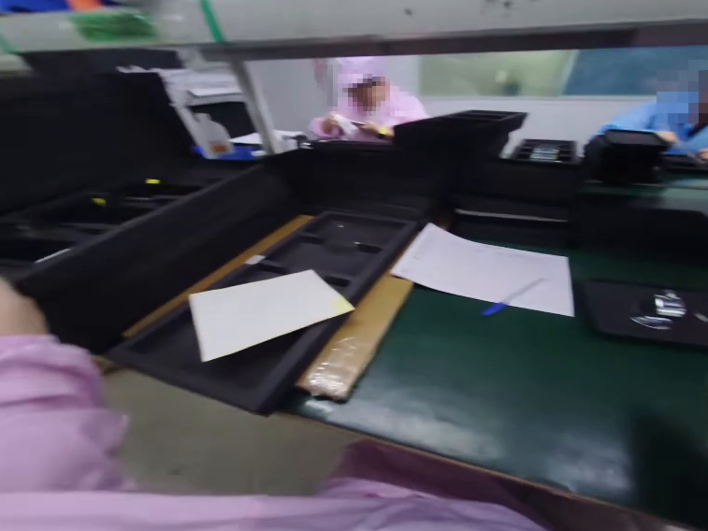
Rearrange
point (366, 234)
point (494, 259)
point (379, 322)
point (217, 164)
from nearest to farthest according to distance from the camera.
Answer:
point (379, 322) < point (494, 259) < point (366, 234) < point (217, 164)

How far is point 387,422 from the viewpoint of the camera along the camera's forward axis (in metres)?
0.312

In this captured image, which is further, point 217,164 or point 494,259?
point 217,164

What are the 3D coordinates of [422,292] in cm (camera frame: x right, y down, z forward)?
(11.3, 6.1, 47.3)

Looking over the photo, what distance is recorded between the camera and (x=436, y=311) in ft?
1.443

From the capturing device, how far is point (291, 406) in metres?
0.352

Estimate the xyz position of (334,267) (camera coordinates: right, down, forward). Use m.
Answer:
(-0.030, 0.007, 0.512)

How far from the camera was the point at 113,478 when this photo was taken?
291 mm

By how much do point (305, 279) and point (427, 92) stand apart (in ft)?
7.097

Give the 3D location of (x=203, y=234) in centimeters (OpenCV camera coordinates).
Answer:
(-23.5, -6.4, 52.9)

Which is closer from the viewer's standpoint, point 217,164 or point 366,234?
point 366,234

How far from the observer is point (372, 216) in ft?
2.166

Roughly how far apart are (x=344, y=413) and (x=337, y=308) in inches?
6.33

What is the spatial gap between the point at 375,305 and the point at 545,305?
0.264 metres

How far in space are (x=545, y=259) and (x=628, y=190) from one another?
61.0 cm

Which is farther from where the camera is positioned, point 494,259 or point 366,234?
point 366,234

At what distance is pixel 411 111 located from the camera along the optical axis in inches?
55.10

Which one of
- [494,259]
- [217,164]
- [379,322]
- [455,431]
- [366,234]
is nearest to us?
[455,431]

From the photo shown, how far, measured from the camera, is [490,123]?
82.7 centimetres

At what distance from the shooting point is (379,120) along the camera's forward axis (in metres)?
1.365

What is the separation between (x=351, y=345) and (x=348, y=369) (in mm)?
40

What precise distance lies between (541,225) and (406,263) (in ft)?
1.114

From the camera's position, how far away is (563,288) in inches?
17.60
